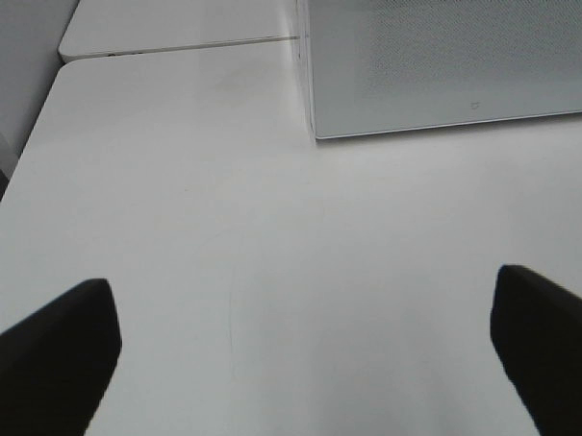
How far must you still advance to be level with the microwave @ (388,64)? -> Roughly 380 millimetres.
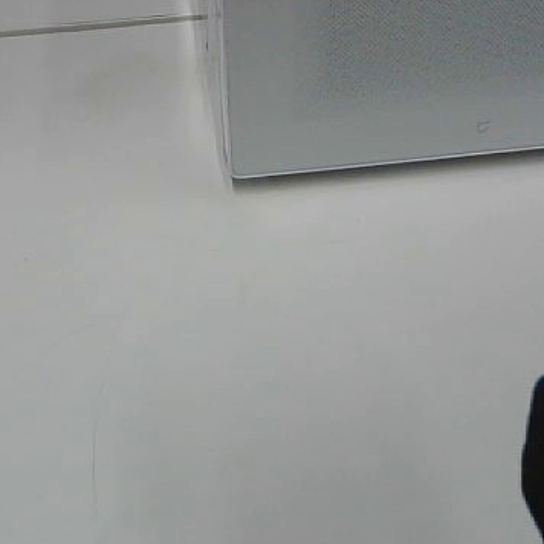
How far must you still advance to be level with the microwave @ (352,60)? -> Roughly 381 millimetres.
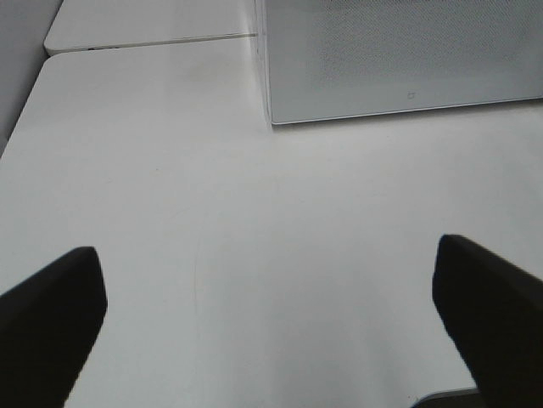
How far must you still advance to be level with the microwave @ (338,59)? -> Roughly 382 millimetres.
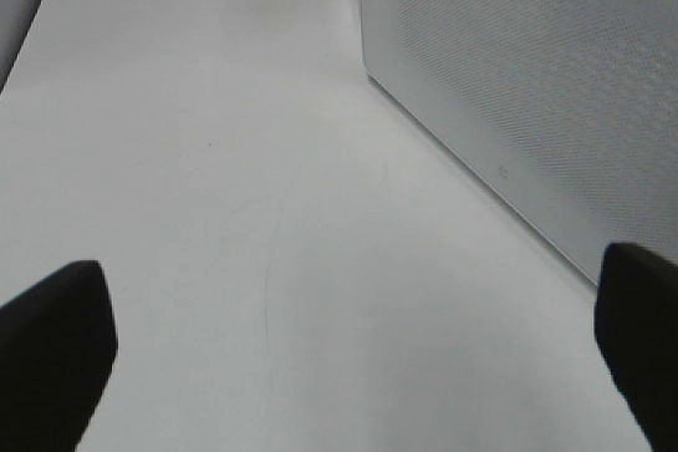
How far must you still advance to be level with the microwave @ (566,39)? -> Roughly 220 millimetres.
